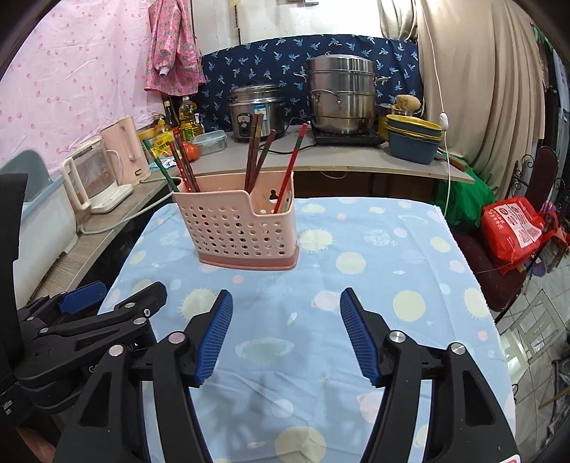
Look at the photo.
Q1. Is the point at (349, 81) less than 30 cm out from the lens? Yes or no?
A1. No

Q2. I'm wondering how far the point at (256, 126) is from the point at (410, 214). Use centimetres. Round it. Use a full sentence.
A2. The point at (256, 126) lies at a distance from the point at (410, 214) of about 39 cm.

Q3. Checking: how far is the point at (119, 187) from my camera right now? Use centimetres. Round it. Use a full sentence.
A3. From the viewpoint of this photo, the point at (119, 187) is 57 cm away.

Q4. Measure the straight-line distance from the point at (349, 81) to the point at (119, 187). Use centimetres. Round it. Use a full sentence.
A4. The distance of the point at (349, 81) from the point at (119, 187) is about 88 cm.

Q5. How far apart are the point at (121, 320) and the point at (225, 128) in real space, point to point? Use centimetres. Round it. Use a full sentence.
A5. The point at (121, 320) and the point at (225, 128) are 135 cm apart.

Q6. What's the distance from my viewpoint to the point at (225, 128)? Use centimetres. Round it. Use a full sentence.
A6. In this image, the depth of the point at (225, 128) is roughly 119 cm.

